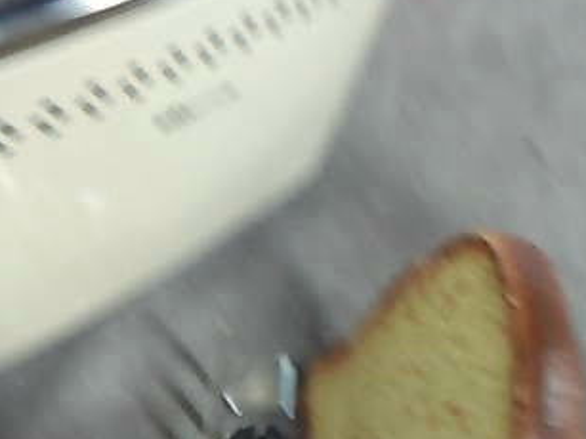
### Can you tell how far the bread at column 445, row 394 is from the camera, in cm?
25.0 centimetres.

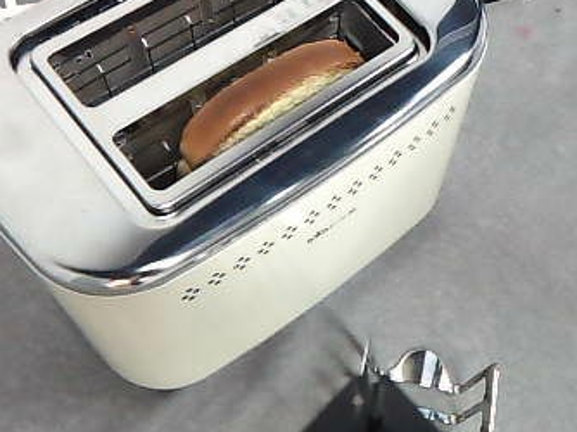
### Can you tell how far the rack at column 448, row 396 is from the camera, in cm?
47.9 centimetres.

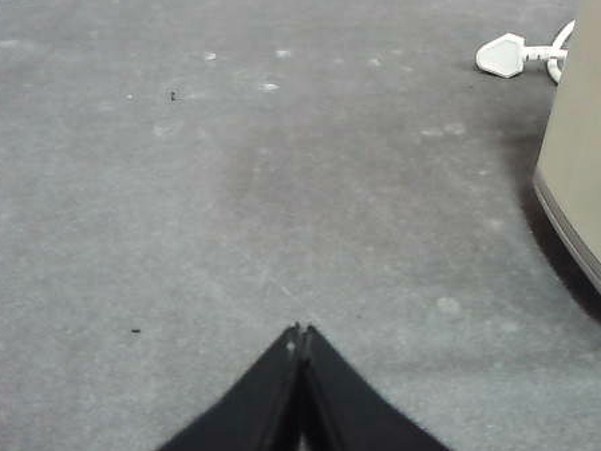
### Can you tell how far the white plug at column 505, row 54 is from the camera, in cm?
49.6 centimetres.

